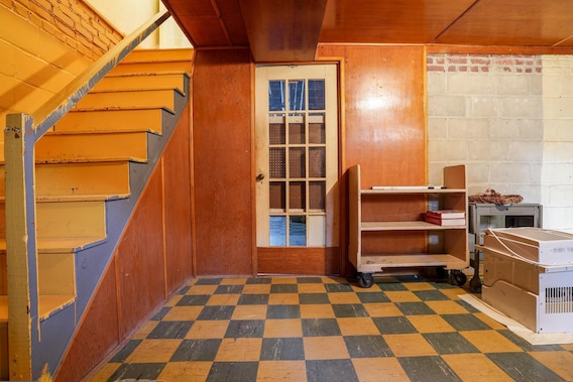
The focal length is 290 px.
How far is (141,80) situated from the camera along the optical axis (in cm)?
251

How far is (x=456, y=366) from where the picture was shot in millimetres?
1417

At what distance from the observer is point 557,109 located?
285 centimetres

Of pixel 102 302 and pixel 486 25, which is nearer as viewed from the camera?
pixel 102 302

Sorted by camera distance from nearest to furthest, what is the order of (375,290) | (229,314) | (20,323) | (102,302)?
1. (20,323)
2. (102,302)
3. (229,314)
4. (375,290)

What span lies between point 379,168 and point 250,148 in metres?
1.26

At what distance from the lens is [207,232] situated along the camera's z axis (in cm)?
280

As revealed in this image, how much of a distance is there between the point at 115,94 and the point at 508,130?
3.60 m

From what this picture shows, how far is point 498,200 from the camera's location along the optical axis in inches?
102

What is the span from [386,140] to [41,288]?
270 cm

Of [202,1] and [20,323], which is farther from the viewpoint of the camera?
[202,1]

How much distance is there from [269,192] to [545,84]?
295cm

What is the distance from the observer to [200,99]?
110 inches

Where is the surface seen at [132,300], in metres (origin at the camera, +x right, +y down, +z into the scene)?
(-0.93, 0.66, 1.78)

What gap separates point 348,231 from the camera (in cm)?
281

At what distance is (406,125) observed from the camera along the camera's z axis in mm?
2797

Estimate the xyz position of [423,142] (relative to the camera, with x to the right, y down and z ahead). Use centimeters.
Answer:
(133, -47, 280)

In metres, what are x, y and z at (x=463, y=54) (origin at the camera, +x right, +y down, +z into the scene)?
(1.76, -1.35, 2.85)

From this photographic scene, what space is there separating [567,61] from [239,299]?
12.7ft

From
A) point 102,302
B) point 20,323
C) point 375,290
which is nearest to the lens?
point 20,323

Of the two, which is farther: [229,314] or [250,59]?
[250,59]

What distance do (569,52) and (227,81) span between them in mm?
3414

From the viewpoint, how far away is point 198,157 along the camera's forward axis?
2.80 metres
